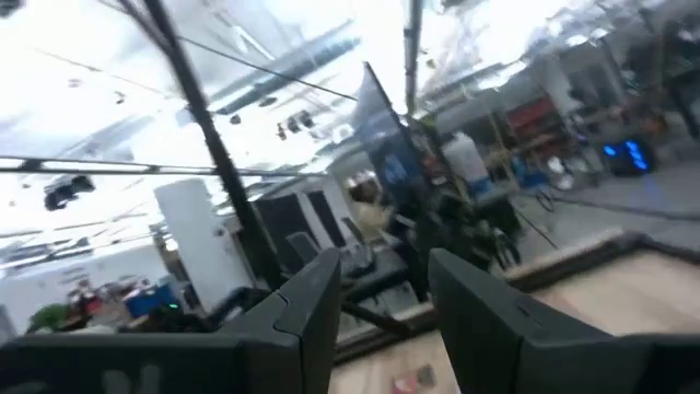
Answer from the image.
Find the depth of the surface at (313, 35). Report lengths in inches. about 153.0 in
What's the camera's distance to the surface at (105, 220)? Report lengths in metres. about 4.335 m
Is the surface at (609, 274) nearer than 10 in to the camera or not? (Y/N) N
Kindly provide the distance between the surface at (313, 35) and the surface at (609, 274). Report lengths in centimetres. about 387.6 cm
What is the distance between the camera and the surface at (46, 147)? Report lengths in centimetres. about 359.7 cm
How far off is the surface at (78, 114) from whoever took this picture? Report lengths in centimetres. about 345.0 cm
